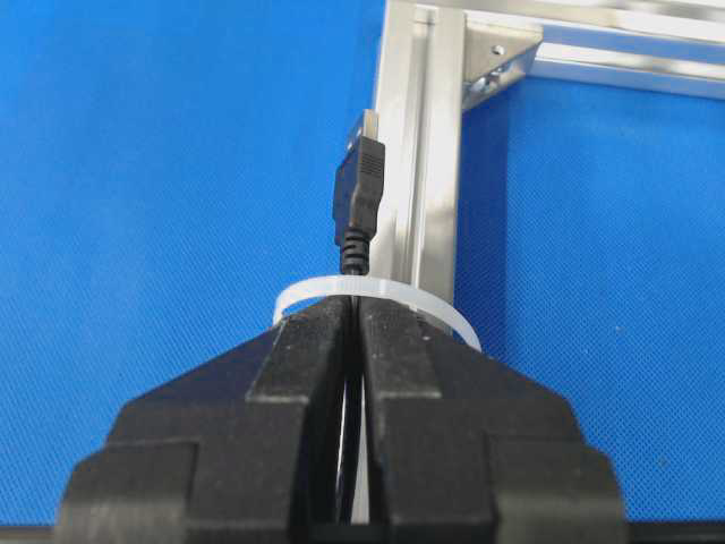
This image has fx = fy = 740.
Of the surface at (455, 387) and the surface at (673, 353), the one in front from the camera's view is the surface at (455, 387).
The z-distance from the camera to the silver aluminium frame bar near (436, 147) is 243 mm.
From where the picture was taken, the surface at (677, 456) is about 224 mm away.
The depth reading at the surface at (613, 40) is 270 mm.
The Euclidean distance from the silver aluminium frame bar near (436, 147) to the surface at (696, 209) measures 102 mm.
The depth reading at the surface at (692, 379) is 236 mm.
